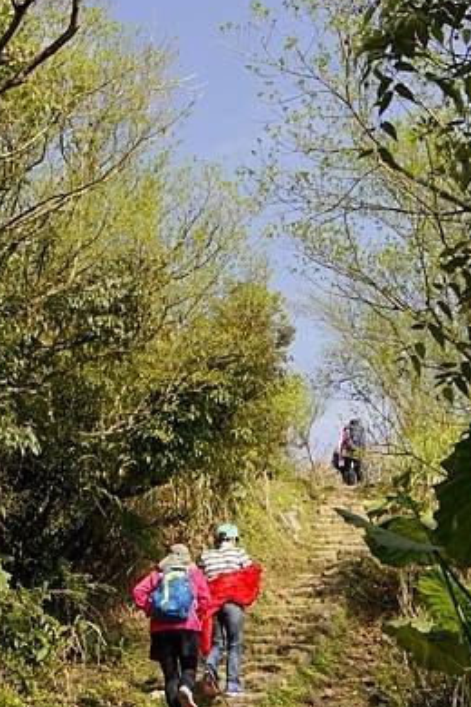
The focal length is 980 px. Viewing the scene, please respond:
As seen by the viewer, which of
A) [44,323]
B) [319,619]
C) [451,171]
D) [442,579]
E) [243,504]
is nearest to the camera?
[451,171]

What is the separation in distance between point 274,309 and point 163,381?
2384 millimetres

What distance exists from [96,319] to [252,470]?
511cm

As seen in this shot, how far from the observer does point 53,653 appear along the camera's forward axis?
963 centimetres

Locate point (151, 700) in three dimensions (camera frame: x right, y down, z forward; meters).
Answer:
(-0.79, 3.27, 9.57)

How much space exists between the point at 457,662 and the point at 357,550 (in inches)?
402

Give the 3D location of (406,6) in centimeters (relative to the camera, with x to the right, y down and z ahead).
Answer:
(49, -99, 272)

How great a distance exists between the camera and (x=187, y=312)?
12047mm

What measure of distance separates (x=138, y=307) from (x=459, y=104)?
306 inches

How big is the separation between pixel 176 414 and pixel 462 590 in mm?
6928

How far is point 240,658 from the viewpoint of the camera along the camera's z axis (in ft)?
28.9

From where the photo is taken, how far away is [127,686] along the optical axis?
32.6 feet

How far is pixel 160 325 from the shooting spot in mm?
11091

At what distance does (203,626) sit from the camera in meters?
8.63

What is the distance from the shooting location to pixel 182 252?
11.6m

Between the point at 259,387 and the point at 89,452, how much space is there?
7.64 feet

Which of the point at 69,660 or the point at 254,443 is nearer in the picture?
the point at 69,660

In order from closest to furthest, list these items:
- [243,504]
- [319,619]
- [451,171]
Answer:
[451,171], [319,619], [243,504]

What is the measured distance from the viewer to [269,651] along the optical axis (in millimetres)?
10722

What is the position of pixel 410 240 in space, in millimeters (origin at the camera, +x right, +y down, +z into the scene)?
(1556, -1007, 8649)

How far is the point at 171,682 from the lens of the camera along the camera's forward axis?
8081 mm

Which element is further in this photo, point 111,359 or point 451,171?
point 111,359
